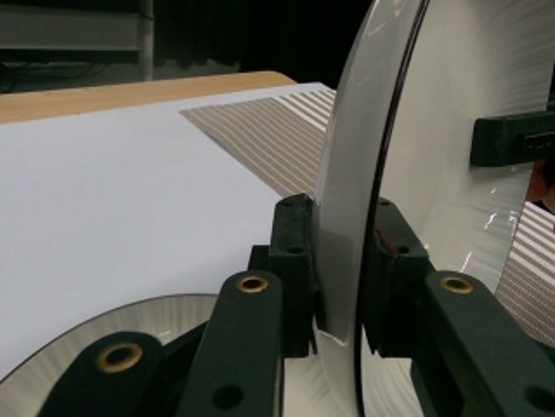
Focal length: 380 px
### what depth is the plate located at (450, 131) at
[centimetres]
17.2 centimetres.

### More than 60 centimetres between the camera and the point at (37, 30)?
Yes.

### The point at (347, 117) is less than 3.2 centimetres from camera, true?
No.

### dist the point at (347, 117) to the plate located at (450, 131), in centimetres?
11.9 centimetres.

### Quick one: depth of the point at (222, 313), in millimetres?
64 millimetres.

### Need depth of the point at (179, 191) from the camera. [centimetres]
33.8 centimetres.

